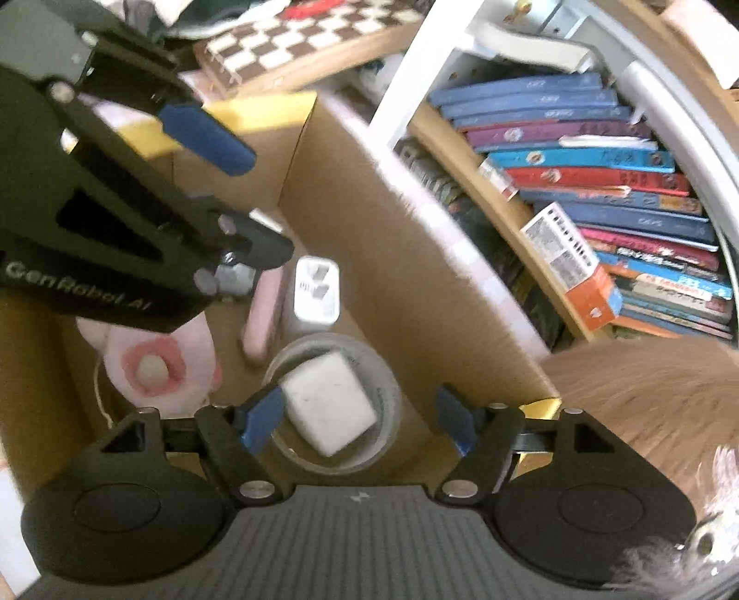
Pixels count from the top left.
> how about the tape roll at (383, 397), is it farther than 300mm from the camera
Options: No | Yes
No
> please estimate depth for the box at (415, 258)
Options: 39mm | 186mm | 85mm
186mm
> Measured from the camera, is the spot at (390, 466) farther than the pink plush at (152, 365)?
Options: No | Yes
Yes
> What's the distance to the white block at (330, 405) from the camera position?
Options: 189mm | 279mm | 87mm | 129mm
189mm
